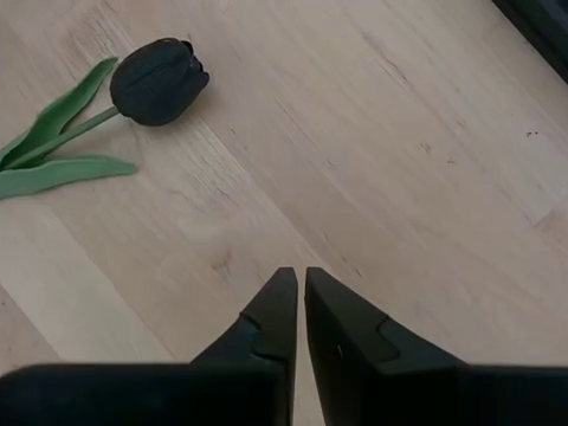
Q: With 12 o'clock as straight ahead, which is closer to the direction of the leaf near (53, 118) for a viewer in front of the camera looking back at it: 3 o'clock or 9 o'clock?
A: 3 o'clock
Q: To drag the leaf toward the centre of the photo, which way should it be pulled, right or left?
A: right
